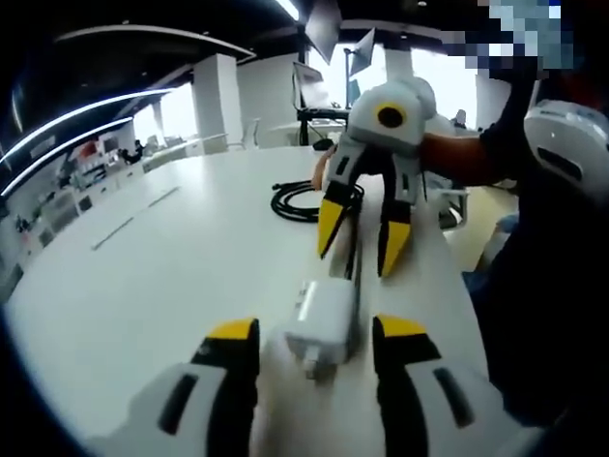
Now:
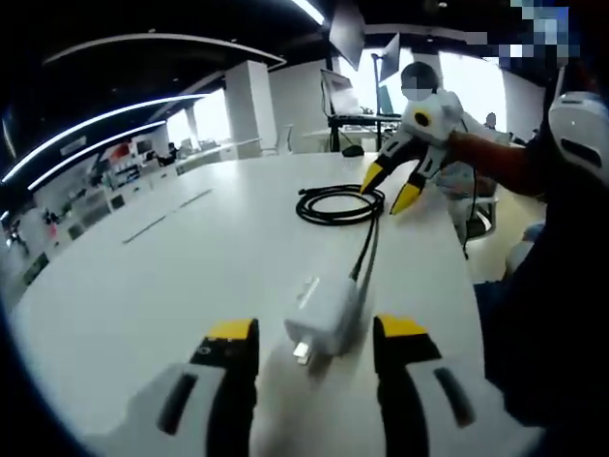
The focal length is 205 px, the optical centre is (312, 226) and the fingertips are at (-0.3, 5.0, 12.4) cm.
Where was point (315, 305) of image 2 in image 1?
[316, 315]
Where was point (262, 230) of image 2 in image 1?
[237, 230]
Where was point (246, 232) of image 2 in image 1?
[220, 232]
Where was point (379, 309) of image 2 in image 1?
[376, 308]
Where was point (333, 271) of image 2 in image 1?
[317, 269]
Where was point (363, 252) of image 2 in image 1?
[353, 251]
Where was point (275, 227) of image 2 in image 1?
[251, 224]
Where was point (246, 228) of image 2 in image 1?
[218, 227]
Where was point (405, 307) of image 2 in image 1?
[400, 305]
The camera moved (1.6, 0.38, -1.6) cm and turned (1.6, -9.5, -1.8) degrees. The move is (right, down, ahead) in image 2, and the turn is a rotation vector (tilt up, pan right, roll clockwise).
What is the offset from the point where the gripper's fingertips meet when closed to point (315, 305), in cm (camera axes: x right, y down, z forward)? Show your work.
Match in image 1: (316, 315)
Lens distortion: small
With the camera's turn undone = (316, 315) rotated by (-1.6, 9.5, 1.8) degrees = (348, 324)
Disparity in x = 348 - 315 = 33 px
Pixels from centre = 348 - 312 = 36 px
Depth = (focal length * move right - pixels from centre * move ahead) / disparity = (205 * 1.6 - 36 * (-1.6)) / 33 = (328 - (-57.6)) / 33 = 385.6 / 33 = 11.7 cm
Right of the camera ≈ 0.2 cm
Down from the camera ≈ 4.8 cm
Offset = (right, down, depth) - fingertips = (0.2, 4.8, 11.7) - (-0.3, 5.0, 12.4) = (0.5, -0.2, -0.7) cm
Between the fingers? yes
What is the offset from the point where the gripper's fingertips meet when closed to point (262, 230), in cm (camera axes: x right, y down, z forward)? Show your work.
Match in image 1: (237, 230)
Lens distortion: too large to triangulate
Depth ≈ 28.8 cm
Right of the camera ≈ -7.2 cm
Down from the camera ≈ 0.7 cm
Offset = (right, down, depth) - fingertips = (-7.2, 0.7, 28.8) - (-0.3, 5.0, 12.4) = (-6.9, -4.3, 16.4) cm
Between the fingers? no
